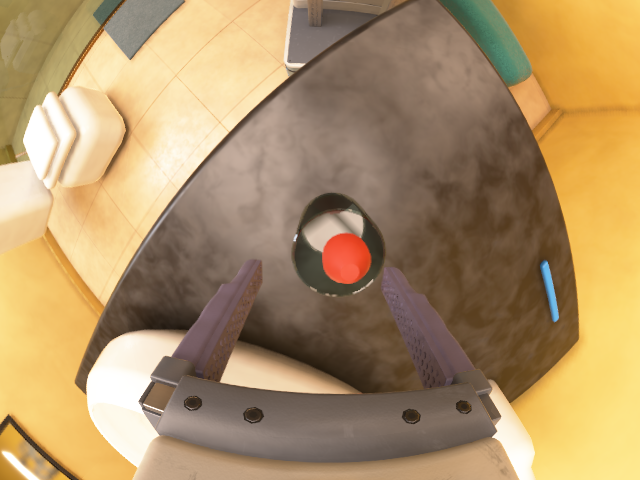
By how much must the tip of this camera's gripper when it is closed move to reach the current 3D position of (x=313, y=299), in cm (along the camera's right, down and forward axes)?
(-1.0, 5.0, 14.1)

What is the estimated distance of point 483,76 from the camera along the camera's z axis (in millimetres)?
222

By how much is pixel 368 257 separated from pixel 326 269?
3.0 cm

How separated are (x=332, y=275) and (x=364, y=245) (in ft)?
0.10

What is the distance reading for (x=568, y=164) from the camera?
0.77 meters

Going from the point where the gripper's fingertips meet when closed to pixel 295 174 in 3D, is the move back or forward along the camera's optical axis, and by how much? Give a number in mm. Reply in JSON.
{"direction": "forward", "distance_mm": 96}

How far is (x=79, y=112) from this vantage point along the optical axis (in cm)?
76.4

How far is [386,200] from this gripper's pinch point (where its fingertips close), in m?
0.14

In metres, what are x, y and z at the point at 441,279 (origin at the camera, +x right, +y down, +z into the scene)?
(0.158, 0.051, 0.301)

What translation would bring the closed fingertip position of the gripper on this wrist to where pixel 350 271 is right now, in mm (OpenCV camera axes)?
(17, -4, -9)

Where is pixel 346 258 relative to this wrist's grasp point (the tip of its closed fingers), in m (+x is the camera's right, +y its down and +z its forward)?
(0.015, -0.012, -0.009)

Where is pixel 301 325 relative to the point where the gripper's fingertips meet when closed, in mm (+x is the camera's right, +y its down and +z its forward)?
(-26, 89, 153)

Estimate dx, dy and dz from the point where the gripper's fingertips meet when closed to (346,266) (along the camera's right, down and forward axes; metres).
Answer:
(0.015, -0.007, -0.010)

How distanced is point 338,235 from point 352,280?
0.04m

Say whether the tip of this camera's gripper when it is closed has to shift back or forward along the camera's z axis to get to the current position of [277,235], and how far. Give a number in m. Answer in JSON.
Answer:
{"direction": "forward", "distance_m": 0.117}

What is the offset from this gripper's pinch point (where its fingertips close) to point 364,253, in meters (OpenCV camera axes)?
(0.028, -0.014, -0.001)

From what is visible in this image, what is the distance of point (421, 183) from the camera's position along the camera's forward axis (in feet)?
0.87

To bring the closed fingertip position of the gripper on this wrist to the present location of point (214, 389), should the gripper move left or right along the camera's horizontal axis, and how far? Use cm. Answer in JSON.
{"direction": "left", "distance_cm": 2.8}

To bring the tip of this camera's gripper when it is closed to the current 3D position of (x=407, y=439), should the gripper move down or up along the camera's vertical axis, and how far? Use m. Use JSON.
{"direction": "down", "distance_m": 0.020}

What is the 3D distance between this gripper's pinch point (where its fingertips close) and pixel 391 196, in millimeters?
147
